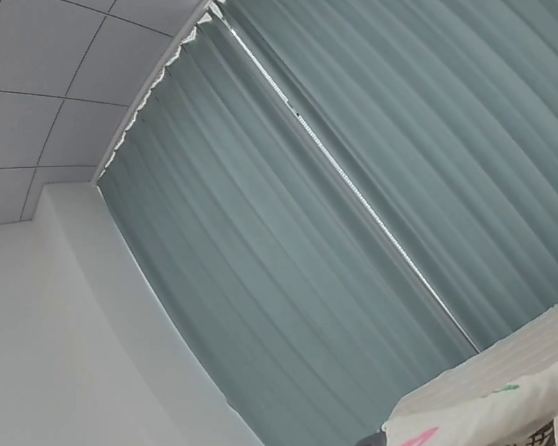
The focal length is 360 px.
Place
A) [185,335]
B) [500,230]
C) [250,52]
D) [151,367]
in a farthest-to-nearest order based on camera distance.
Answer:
[185,335]
[151,367]
[250,52]
[500,230]

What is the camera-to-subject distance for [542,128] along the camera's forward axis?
126.0cm

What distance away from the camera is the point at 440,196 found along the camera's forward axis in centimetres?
154.4

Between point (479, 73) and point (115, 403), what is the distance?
114.93 inches

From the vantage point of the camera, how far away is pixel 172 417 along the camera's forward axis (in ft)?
7.087

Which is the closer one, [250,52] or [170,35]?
[250,52]

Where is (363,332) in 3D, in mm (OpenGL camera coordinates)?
(430, -581, -1829)

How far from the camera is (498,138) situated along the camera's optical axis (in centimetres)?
137.5

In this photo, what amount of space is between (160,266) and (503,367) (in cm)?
233.2

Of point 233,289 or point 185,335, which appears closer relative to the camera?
point 233,289

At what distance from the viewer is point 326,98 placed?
1.822 m

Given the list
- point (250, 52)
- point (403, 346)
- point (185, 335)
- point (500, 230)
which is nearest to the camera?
point (500, 230)

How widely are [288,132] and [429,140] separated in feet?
2.514

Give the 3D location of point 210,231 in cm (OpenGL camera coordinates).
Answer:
(-43.8, -4.8, -235.9)

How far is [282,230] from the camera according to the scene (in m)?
2.044

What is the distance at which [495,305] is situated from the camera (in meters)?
1.429

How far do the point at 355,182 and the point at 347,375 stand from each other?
3.516 ft

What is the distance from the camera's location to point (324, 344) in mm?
1978

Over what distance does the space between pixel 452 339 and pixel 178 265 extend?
1.844 meters

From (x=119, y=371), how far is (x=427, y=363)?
2.000 meters

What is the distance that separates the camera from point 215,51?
222.9 cm

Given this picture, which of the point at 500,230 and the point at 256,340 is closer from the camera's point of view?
the point at 500,230

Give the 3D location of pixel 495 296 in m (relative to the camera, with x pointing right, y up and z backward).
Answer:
(0.978, -0.334, -1.429)
